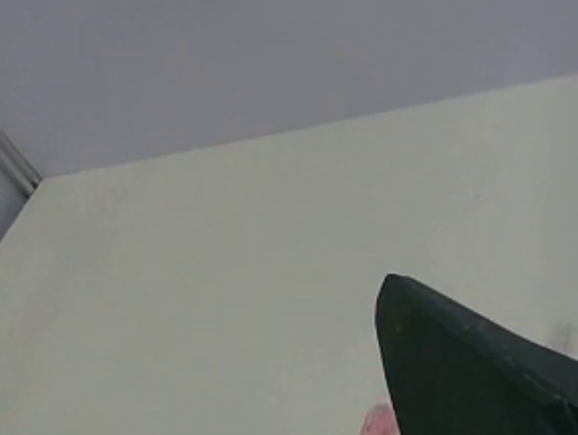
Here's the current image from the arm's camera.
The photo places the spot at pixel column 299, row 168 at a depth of eighty-six centimetres.
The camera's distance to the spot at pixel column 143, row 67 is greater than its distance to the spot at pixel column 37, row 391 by fifteen centimetres.
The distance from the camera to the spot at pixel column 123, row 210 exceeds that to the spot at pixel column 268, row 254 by eighteen centimetres.
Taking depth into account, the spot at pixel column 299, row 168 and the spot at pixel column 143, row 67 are twenty-four centimetres apart.
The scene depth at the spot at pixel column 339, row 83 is eighty-eight centimetres.
